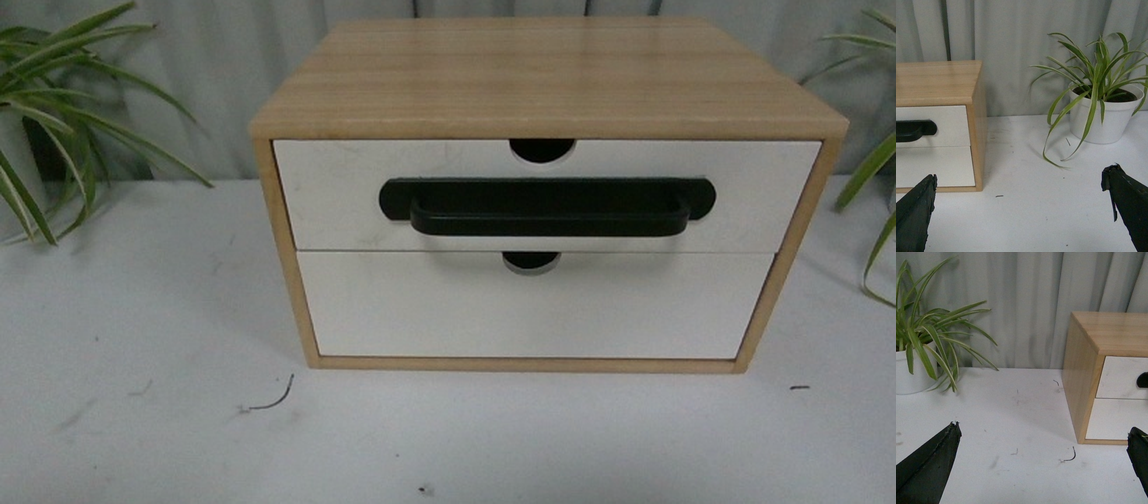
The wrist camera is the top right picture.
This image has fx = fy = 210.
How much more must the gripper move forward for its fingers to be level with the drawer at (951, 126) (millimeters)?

225 millimeters

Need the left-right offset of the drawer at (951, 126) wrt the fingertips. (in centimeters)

8.2 centimeters left

